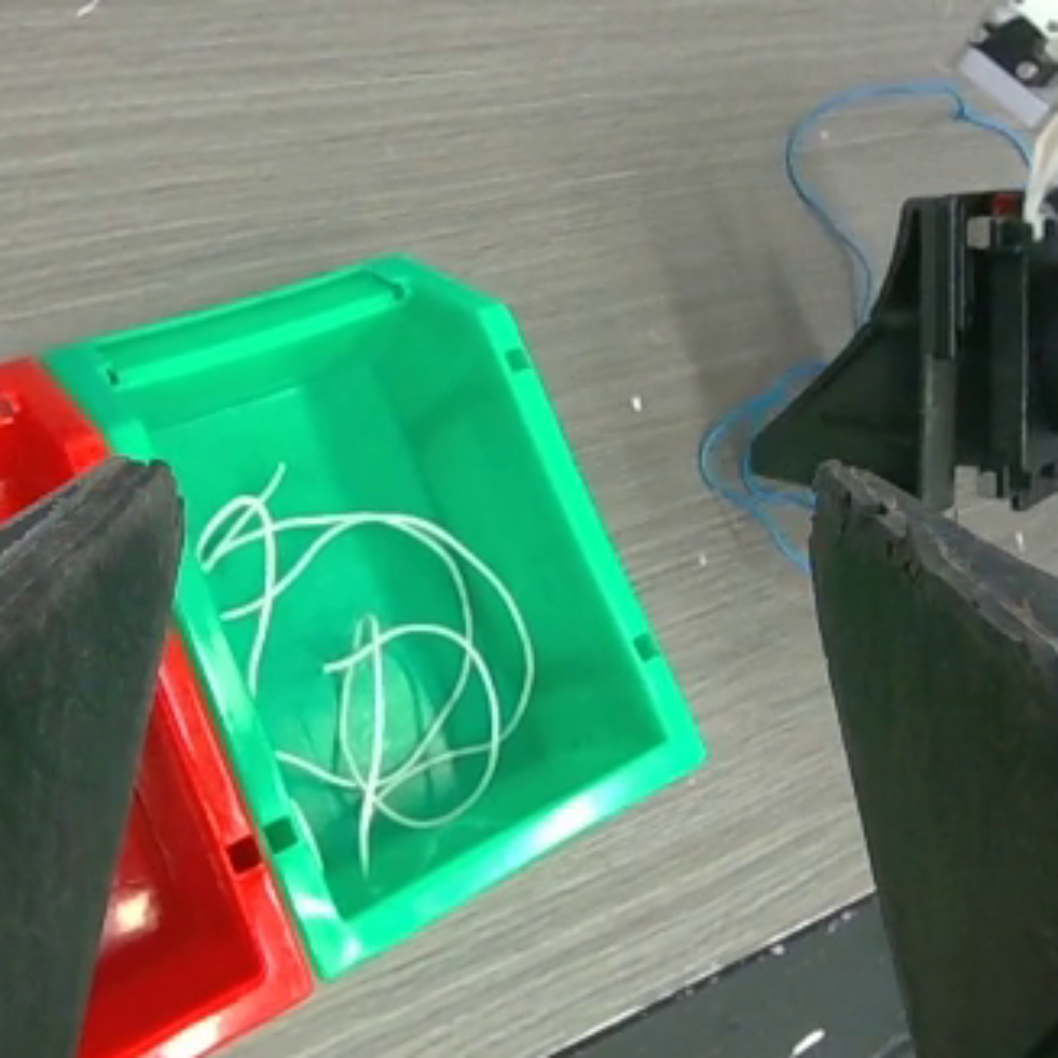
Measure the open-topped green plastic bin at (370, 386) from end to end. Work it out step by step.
Physical size ≈ 17.6 cm
Opposite edges: (262, 299), (516, 870)
Size in pixels = √((516 − 262)² + (870 − 299)²) = 625 px
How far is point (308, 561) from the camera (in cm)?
39.7
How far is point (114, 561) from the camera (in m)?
0.125
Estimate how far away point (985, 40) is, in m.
0.387
